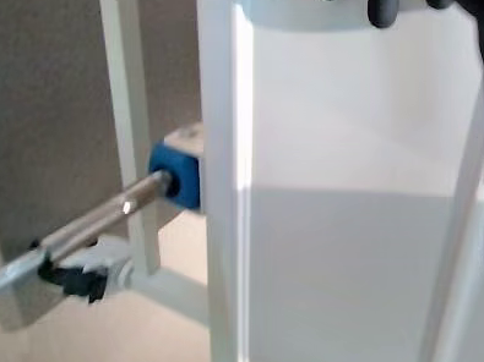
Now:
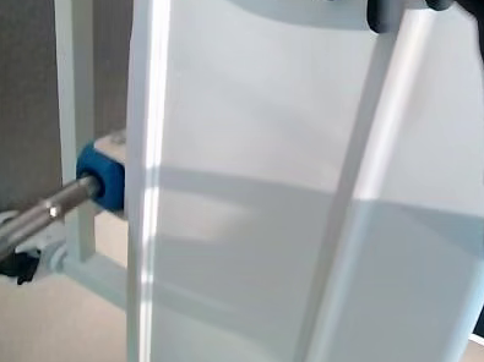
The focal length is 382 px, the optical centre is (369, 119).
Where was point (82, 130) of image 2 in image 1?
[140, 139]
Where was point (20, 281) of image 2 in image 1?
[91, 300]
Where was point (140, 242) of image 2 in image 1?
[229, 225]
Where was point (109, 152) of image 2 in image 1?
[180, 146]
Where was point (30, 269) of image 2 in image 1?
[99, 288]
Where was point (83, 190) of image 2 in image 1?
[157, 185]
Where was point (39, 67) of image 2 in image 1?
[89, 89]
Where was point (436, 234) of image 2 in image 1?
out of view
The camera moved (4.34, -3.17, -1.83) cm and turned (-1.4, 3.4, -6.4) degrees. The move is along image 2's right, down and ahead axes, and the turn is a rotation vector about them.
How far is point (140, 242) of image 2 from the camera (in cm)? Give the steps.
In image 1: (229, 225)
Lens distortion: small
With the camera's turn undone = (229, 225) rotated by (1.4, -3.4, 6.4) degrees = (193, 200)
Disparity in x = 193 - 140 = 53 px
Pixels from centre = 193 - 369 = -176 px
Depth = (focal length * move right - pixels from centre * move ahead) / disparity = (382 * 4.34 - (-176) * (-1.83)) / 53 = (1657.88 - 322.08) / 53 = 1335.8 / 53 = 25.2 cm
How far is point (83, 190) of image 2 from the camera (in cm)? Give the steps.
In image 1: (157, 185)
Lens distortion: small
With the camera's turn undone = (157, 185) rotated by (1.4, -3.4, 6.4) degrees = (121, 152)
Disparity in x = 121 - 83 = 38 px
Pixels from centre = 121 - 369 = -248 px
Depth = (focal length * move right - pixels from centre * move ahead) / disparity = (382 * 4.34 - (-248) * (-1.83)) / 38 = (1657.88 - 453.84) / 38 = 1204.04 / 38 = 31.7 cm
